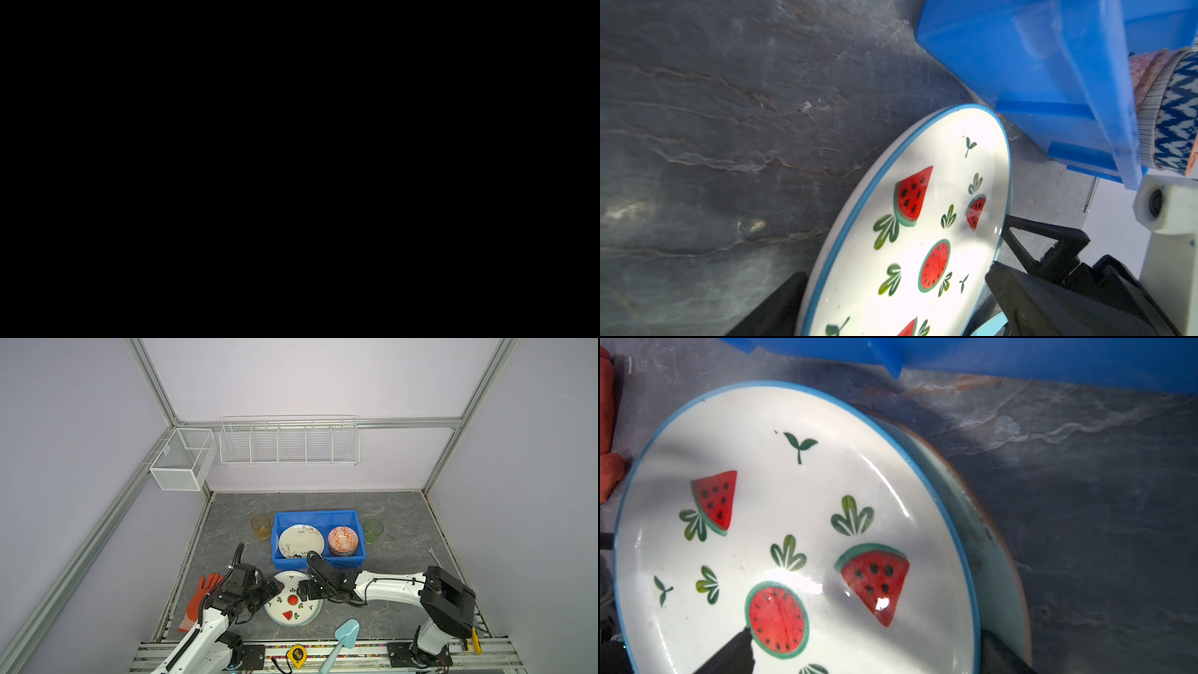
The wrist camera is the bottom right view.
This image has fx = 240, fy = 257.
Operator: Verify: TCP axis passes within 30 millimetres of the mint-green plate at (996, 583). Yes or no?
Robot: no
